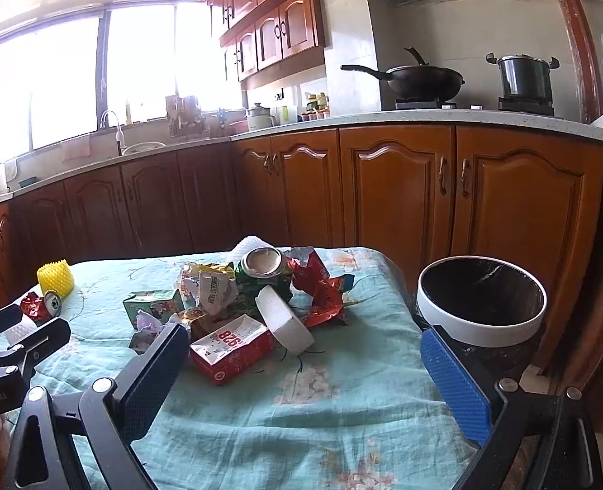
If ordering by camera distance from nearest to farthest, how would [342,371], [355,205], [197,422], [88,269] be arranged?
[197,422] → [342,371] → [88,269] → [355,205]

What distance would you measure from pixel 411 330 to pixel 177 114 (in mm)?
2012

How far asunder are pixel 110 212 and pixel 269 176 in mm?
929

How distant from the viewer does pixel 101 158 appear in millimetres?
1504

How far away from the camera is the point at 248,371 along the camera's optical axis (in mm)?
271

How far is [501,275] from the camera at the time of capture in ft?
1.251

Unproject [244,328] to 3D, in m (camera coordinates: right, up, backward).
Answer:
(-0.065, -0.096, -0.305)

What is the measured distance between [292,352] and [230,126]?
2032mm

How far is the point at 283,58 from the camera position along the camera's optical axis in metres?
1.433

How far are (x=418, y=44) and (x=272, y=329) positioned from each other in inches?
59.50

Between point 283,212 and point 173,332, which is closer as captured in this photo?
point 173,332

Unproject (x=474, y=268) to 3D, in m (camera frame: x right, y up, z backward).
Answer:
(0.298, -0.041, -0.411)

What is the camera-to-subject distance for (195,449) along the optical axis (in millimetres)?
176

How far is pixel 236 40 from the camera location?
1728mm

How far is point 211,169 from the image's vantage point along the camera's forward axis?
1609mm

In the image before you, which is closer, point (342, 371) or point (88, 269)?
point (342, 371)

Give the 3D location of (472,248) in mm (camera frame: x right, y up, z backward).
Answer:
(520, -9, -729)

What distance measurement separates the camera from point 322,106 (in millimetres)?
1614

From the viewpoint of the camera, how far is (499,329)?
0.244m

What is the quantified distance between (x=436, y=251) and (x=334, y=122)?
0.600m

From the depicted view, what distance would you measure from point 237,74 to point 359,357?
2.234 meters

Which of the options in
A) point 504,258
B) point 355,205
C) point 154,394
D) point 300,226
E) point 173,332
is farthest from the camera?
point 300,226

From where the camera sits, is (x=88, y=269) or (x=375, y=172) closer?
(x=88, y=269)
